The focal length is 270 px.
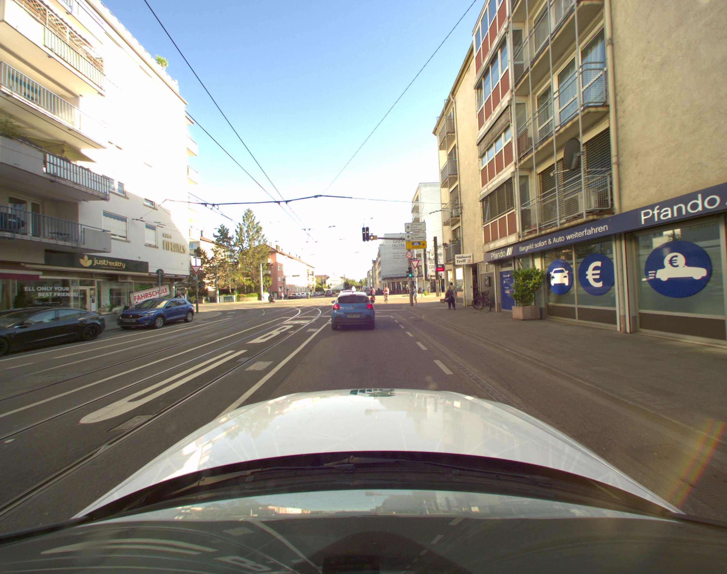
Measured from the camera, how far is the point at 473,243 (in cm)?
1592

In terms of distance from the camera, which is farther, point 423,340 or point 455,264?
point 455,264

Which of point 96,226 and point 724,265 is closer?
point 724,265

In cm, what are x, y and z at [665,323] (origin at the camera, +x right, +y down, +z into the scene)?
(655, 84, 600)

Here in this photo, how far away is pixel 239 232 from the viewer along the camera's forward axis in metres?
57.9

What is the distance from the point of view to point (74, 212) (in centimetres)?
1446

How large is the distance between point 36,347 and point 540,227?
1825cm

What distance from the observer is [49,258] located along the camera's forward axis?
12925 millimetres

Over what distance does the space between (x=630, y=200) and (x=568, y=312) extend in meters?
3.62

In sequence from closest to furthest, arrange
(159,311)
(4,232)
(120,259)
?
(4,232)
(159,311)
(120,259)

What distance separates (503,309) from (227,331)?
1239 cm

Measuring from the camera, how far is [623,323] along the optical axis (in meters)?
6.81

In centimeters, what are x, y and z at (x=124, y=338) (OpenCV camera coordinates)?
(-1010, 215, 1125)

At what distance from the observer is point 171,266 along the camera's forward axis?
21.1 meters

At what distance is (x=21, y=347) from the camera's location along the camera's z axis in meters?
8.87

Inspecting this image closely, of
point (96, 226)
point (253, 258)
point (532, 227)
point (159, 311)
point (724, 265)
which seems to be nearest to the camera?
point (724, 265)

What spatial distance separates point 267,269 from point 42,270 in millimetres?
49654

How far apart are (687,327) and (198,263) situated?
30677 mm

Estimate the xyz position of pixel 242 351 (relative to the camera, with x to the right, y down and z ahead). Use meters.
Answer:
(-3.27, 1.69, 7.07)

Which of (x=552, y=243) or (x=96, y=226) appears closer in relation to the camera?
(x=552, y=243)

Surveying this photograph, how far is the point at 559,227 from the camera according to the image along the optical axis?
808cm

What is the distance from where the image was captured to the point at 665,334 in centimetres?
598

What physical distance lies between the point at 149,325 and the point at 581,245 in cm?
1898
